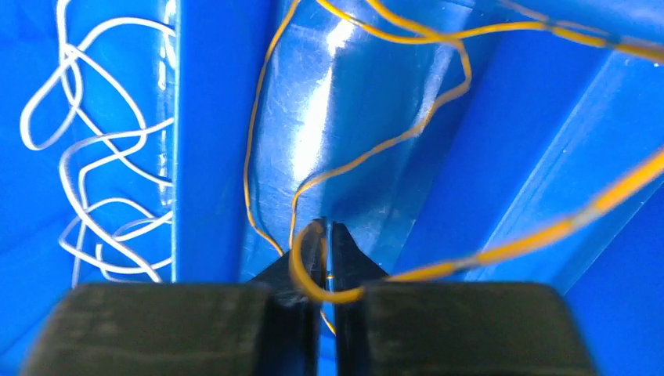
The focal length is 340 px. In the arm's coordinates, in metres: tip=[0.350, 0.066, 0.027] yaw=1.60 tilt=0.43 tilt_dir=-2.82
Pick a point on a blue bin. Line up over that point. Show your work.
Blue bin: pixel (552, 127)
Spot straight below the gripper: (330, 215)
Error right in the image ≈ 0.085 m
Error up in the image ≈ 0.047 m
Image right, in the arm's axes = (cos(yaw), sin(yaw)) = (cos(1.60), sin(1.60)) = (-0.029, 1.000)
Image up, in the arm's axes = (-sin(yaw), cos(yaw)) = (-1.000, -0.029)
Move = error right * image right + error up * image up = 0.085 * (-0.029, 1.000) + 0.047 * (-1.000, -0.029) = (-0.049, 0.084) m
New position = tip + move = (0.350, 0.066) + (-0.049, 0.084) = (0.301, 0.150) m
Distance to move = sqrt((-0.049)^2 + 0.084^2) = 0.097 m
Lined up before moving (within 0.02 m)? 0.097 >= 0.02, so no
